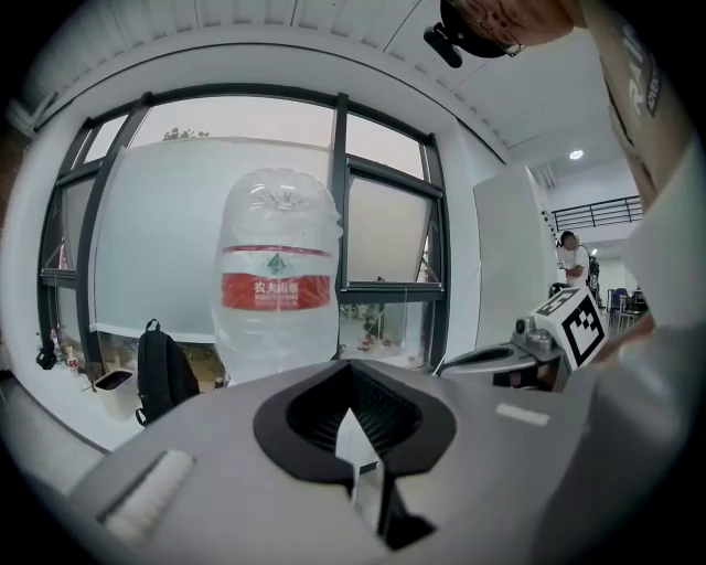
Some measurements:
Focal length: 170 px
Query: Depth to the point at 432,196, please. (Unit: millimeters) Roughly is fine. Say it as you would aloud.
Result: one thousand two hundred twenty-seven millimetres
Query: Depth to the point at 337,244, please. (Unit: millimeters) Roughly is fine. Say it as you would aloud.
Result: three hundred fifty-four millimetres
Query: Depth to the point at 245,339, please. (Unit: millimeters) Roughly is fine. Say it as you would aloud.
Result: two hundred thirty millimetres
